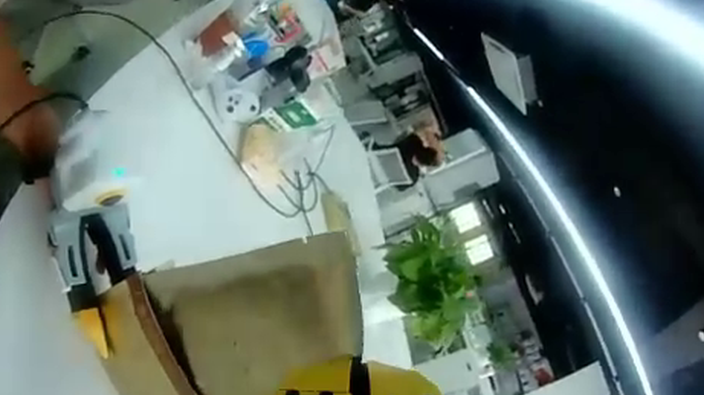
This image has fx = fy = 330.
<question>Quick one: is the plant at x=435, y=290 under 4 in wide?</question>
<answer>no</answer>
